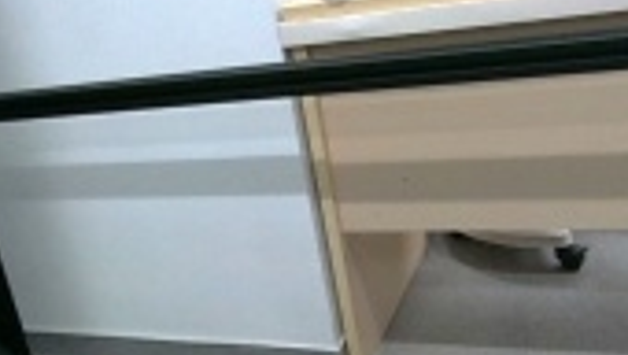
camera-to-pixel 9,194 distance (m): 1.7
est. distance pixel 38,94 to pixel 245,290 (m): 0.6
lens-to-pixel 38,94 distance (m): 1.2
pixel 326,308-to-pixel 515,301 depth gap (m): 0.2
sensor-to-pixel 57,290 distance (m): 1.7
